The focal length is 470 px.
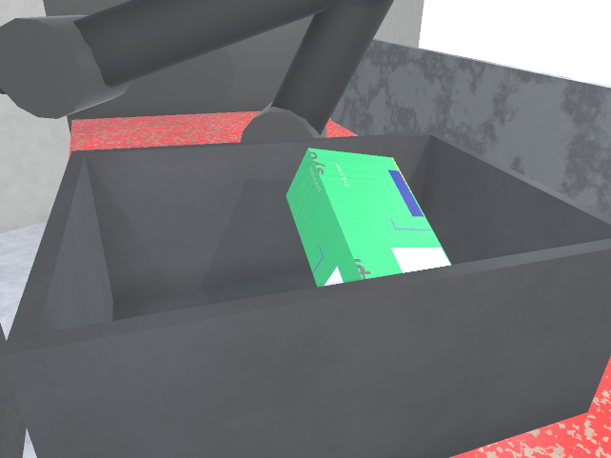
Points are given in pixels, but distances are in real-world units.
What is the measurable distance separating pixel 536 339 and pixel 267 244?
319mm

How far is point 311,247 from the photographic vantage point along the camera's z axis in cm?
42.7

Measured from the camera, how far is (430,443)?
1.117 ft

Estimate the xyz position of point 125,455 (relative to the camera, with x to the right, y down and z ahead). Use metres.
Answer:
(-0.095, 0.120, 0.254)

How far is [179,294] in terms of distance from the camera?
545mm

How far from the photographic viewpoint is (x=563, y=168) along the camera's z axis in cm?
73.7

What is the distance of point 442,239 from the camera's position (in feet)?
1.86

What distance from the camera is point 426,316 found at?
0.28m

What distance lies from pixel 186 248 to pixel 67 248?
0.22 metres

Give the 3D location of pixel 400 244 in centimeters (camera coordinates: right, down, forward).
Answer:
(8.0, 1.3, 39.4)

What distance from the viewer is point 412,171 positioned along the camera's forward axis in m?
0.58

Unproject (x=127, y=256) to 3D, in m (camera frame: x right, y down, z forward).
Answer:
(-0.189, 0.029, 0.514)

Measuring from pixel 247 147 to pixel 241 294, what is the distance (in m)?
0.17

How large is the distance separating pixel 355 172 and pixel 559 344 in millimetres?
221

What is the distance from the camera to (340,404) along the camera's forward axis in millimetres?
290

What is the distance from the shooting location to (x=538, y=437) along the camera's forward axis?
1.227 feet
